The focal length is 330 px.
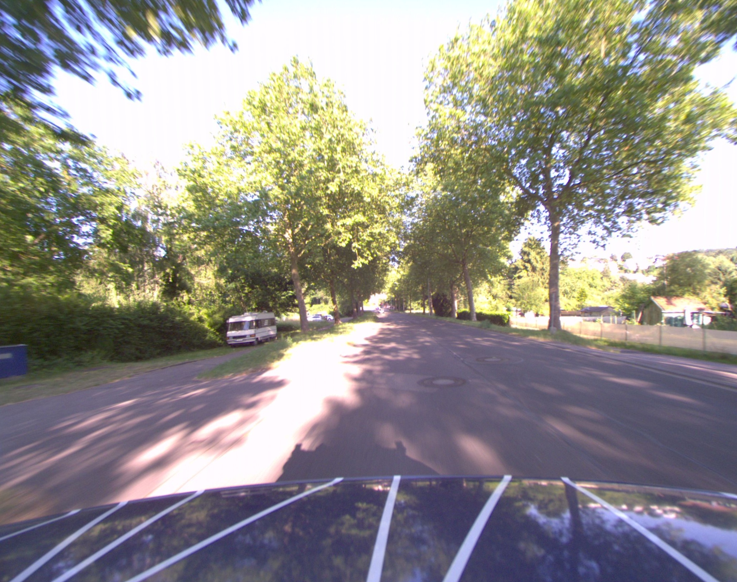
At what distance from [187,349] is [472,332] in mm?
20492

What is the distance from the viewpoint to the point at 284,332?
42608 millimetres

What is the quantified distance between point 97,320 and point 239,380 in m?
12.5

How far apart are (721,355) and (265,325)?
28945 millimetres

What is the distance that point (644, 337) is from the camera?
678 inches

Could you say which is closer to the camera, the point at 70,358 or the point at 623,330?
the point at 70,358

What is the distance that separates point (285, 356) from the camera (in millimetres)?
11671

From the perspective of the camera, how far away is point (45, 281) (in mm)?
17557

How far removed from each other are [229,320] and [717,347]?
2987 cm

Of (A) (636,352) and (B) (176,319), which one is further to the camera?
(B) (176,319)

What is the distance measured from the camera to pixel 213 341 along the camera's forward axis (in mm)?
27498

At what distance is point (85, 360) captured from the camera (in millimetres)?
16168

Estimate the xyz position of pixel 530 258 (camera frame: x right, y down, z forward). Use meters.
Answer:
(33.43, -6.55, 64.72)

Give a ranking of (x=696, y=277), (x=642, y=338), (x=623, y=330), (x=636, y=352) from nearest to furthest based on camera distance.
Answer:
1. (x=636, y=352)
2. (x=642, y=338)
3. (x=623, y=330)
4. (x=696, y=277)

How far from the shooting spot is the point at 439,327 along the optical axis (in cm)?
2400

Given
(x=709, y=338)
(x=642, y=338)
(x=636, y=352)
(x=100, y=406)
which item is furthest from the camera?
(x=642, y=338)

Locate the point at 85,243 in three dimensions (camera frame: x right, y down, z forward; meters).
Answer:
(-15.25, -2.50, 19.58)

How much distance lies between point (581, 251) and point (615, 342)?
22.7 ft

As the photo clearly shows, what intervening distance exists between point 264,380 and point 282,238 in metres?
16.7

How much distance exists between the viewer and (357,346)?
14676mm

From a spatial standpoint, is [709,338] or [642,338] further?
[642,338]

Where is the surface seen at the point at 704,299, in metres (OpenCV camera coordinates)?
(31.56, 0.73, 27.79)

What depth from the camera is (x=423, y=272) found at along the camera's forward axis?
49394mm
